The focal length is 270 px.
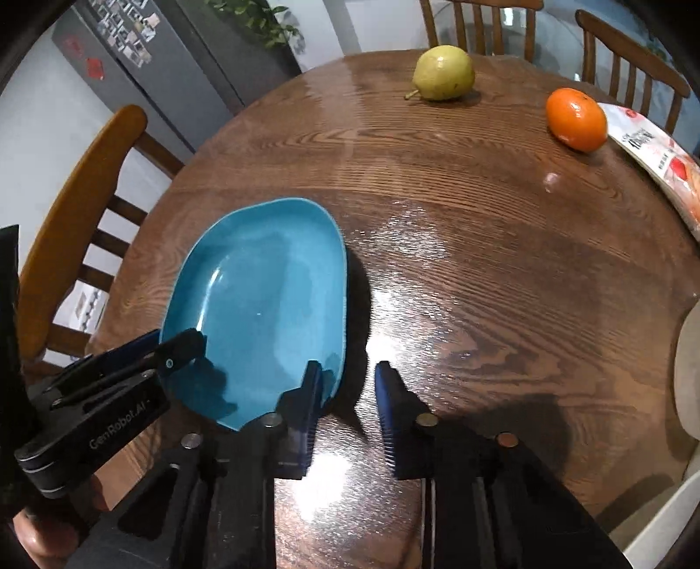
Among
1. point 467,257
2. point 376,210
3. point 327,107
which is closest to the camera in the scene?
point 467,257

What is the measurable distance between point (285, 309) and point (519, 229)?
150mm

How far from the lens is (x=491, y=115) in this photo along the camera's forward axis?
0.586ft

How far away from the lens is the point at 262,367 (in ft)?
0.473

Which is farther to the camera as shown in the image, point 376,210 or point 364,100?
point 364,100

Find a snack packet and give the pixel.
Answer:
[656,161]

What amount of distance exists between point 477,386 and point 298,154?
0.746 ft

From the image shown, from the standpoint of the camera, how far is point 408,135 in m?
0.190

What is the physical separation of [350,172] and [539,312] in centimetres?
16.0

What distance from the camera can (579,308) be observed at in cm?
11.1

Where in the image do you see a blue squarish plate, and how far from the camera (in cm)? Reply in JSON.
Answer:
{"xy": [262, 288], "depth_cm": 16.3}

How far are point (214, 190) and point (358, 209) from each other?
165 mm

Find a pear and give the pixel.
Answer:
(444, 72)

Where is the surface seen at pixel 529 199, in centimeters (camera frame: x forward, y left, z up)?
(14.2, -12.2, 6.7)

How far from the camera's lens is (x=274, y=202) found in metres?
0.156

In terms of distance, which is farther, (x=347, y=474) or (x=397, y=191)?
(x=397, y=191)

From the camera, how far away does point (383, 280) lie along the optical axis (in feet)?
0.489

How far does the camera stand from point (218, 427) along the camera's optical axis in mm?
142

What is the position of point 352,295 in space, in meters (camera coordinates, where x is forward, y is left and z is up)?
(0.151, -0.003, 0.002)

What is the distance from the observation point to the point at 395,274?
148 mm
